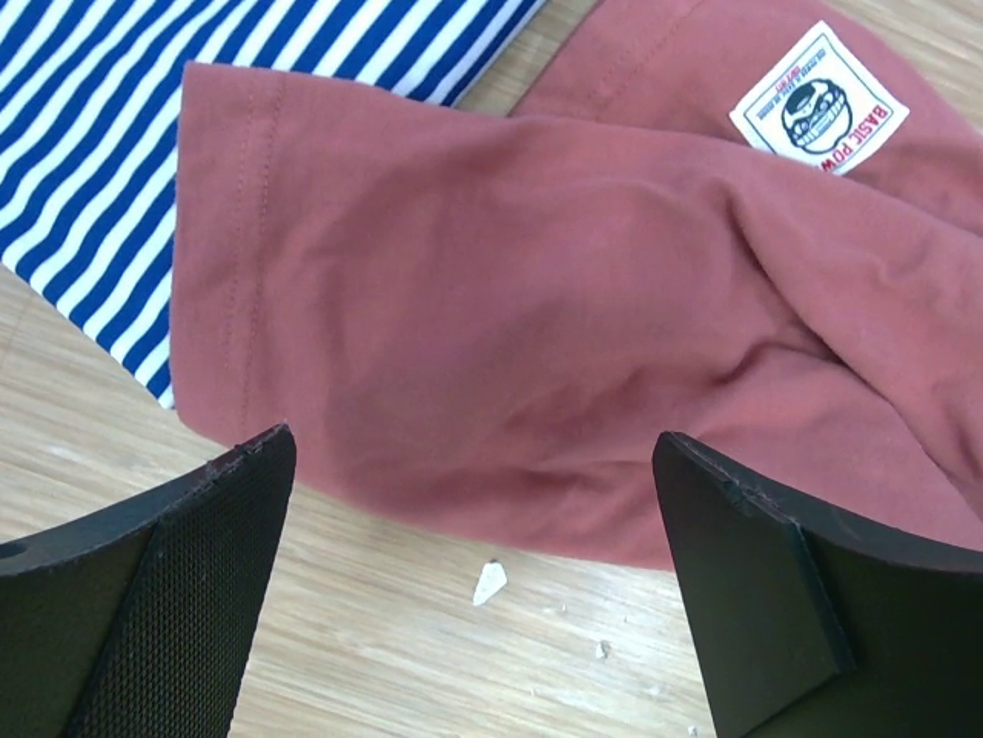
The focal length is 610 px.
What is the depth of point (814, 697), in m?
0.080
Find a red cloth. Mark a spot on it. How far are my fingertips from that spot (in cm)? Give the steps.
Where the fingertips would meet: pixel (479, 446), depth: about 14.9 cm
Red cloth: pixel (476, 306), depth: about 18.4 cm
Forward = object depth - fingertip depth = 18.4 - 14.9 = 3.5 cm
Right of the fingertips: about -0.2 cm
Down from the fingertips: about -3.8 cm
Total distance = sqrt(forward^2 + right^2 + down^2) = sqrt(3.5^2 + (-0.2)^2 + (-3.8)^2) = 5.2 cm
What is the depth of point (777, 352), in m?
0.201
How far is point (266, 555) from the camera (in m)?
0.128
